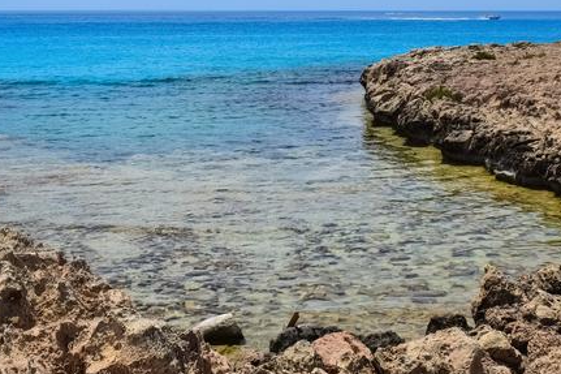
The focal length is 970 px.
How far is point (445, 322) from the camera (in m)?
8.352
